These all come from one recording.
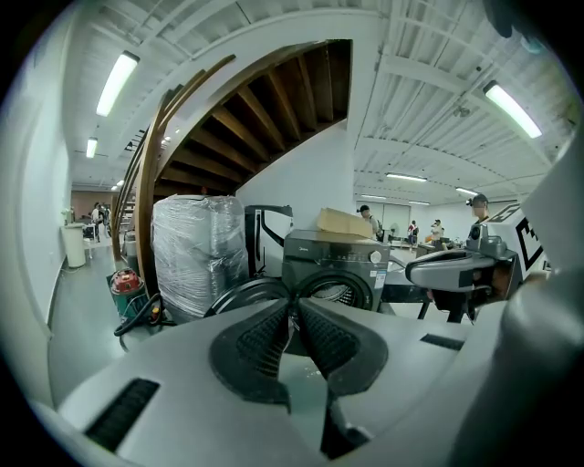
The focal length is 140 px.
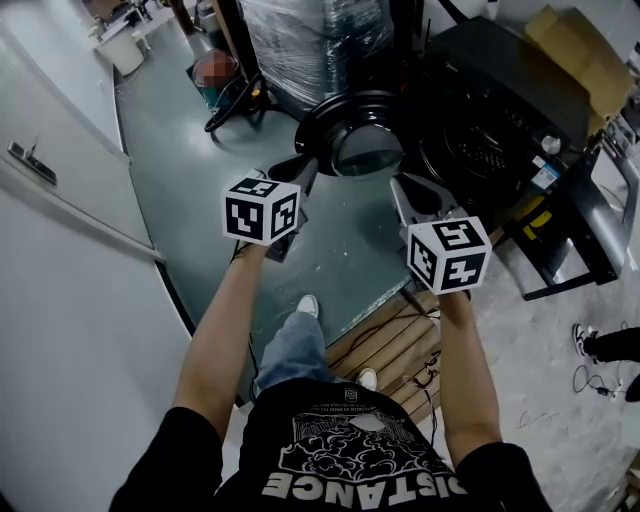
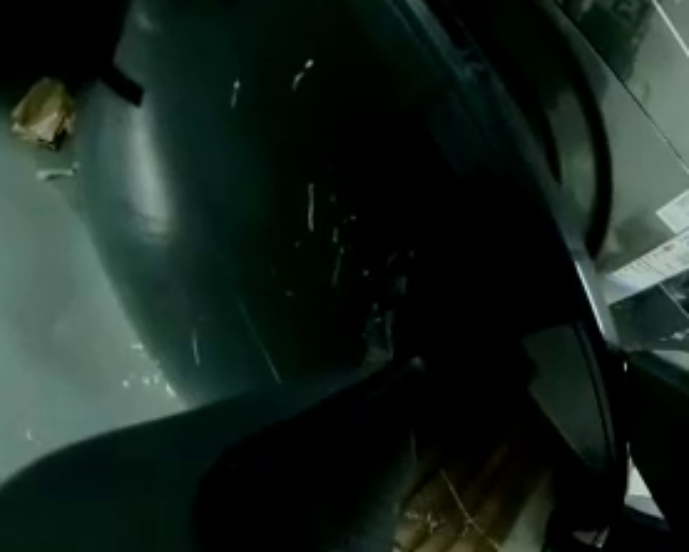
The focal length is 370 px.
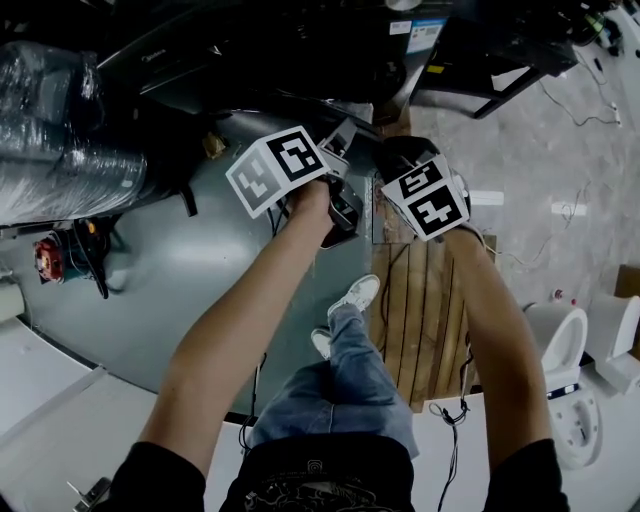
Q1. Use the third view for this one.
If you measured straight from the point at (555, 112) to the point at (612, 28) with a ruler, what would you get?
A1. 0.2 ft.

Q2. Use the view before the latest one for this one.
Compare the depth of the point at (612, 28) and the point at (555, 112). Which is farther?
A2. The point at (555, 112).

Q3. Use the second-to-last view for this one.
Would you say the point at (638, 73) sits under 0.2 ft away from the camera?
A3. No.

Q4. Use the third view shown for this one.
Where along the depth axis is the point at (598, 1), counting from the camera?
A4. 0.4 ft.

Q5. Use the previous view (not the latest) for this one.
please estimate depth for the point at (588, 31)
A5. 0.4 ft.

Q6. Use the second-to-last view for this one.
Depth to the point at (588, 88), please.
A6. 0.5 ft.

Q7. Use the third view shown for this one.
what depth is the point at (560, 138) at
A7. 0.6 ft.

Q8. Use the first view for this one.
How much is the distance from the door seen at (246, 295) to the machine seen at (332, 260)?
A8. 1.4 ft.

